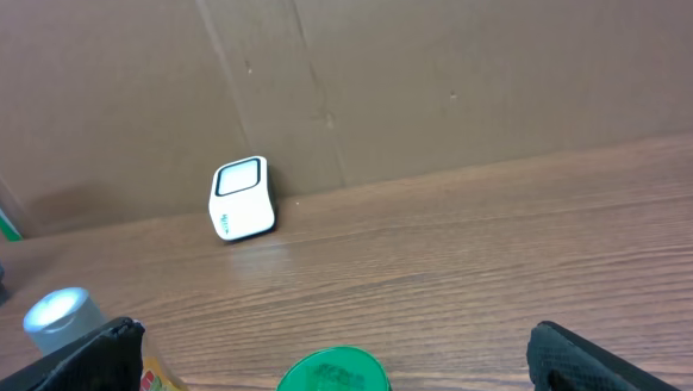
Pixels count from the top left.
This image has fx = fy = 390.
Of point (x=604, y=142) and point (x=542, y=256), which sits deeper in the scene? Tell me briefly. The more distant is point (x=604, y=142).
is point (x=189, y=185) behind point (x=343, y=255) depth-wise Yep
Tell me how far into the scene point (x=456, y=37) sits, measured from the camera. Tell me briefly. Point (x=456, y=37) sits about 52.8 cm away.
